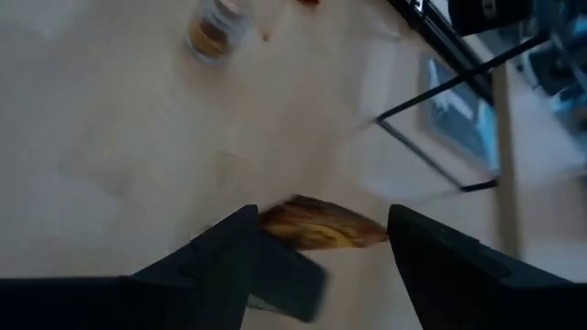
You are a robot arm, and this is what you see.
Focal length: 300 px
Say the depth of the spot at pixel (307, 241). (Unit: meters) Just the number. 0.163
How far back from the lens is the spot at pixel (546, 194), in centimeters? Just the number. 22.9
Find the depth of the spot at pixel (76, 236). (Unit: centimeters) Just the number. 17.4
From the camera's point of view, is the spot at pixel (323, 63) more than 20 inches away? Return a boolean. false
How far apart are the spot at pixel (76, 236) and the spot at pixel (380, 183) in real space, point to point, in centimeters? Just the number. 28.7
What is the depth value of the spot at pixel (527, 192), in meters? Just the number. 0.208
